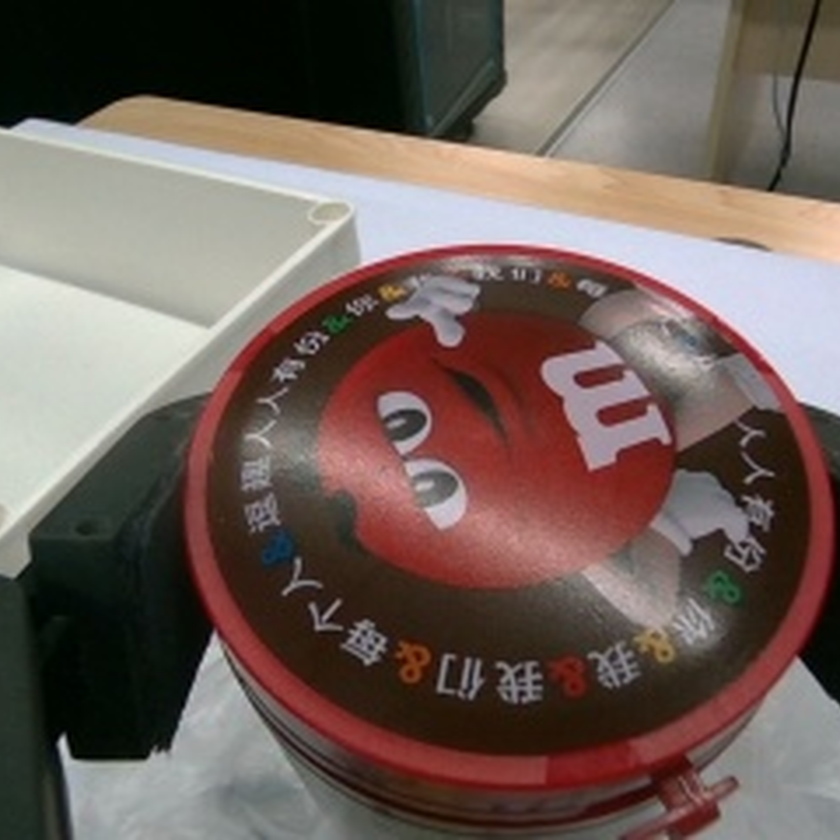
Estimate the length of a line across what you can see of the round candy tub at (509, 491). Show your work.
Real size ≈ 6.2 cm
Edge pixels: (189, 533), (830, 545)
Size in the image = √((830 - 189)² + (545 - 533)²) = 641 px
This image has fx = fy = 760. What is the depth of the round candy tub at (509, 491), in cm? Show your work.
Depth = focal length · real size / size in the image = 760 · 6.2 / 641 = 7.4 cm
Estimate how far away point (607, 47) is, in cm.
239.0
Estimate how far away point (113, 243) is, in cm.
39.3
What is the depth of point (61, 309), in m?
0.413
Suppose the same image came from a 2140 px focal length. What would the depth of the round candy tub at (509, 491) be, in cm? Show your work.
Depth = focal length · real size / size in the image = 2140 · 6.2 / 641 = 20.7 cm
